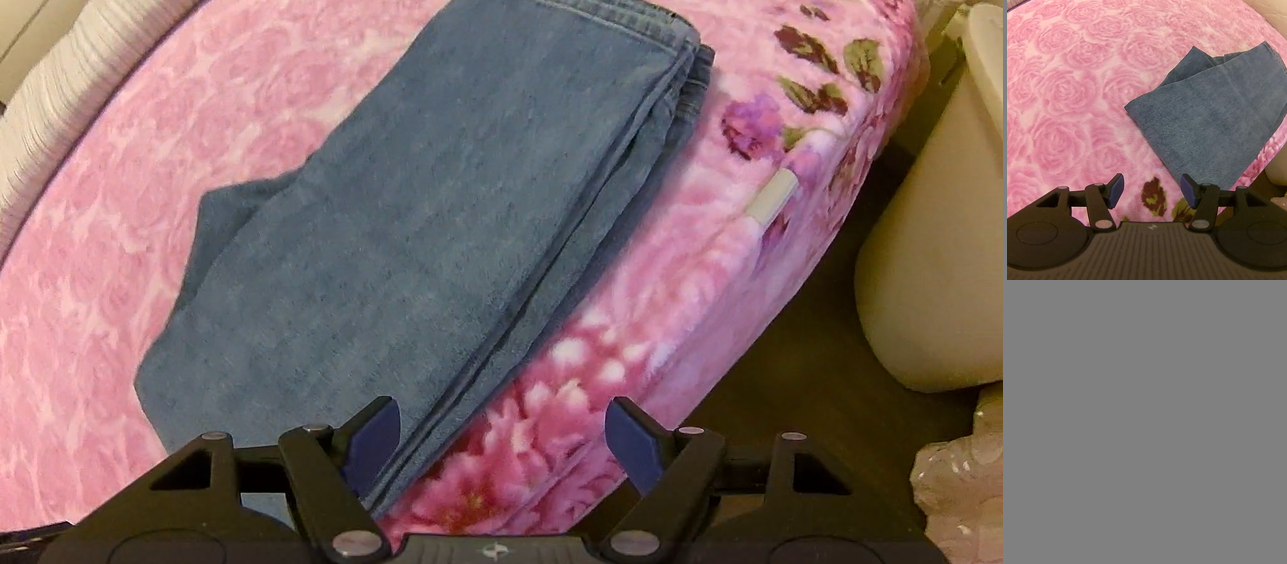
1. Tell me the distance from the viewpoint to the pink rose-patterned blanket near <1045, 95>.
It's roughly 28 centimeters from the lens.
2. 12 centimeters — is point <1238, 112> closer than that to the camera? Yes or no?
no
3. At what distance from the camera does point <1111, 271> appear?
About 4 centimeters from the camera.
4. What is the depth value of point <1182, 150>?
Approximately 26 centimeters.
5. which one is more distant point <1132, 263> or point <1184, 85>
The farther one is point <1184, 85>.
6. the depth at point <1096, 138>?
Maybe 27 centimeters.
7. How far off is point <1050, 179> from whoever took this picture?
The camera is 24 centimeters from point <1050, 179>.
